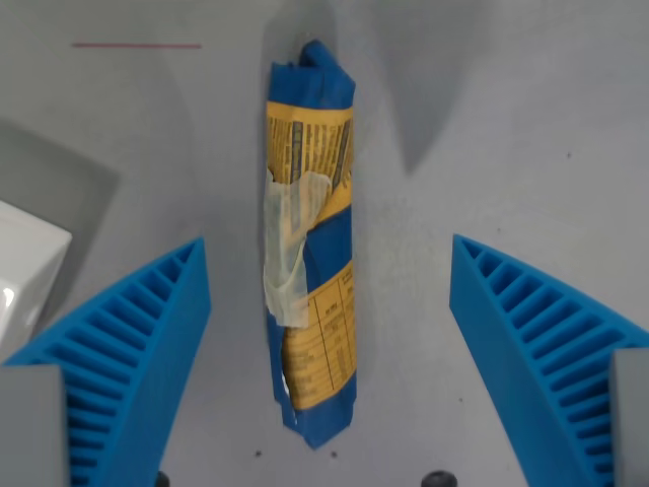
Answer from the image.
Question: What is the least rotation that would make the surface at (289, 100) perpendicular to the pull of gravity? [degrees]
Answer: 56°.

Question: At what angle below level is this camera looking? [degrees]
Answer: 66°.

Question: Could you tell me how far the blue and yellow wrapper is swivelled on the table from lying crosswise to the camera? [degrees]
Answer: 88°.

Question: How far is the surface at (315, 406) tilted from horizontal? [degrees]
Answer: 25°.

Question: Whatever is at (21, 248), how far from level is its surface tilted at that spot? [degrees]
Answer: 88°.

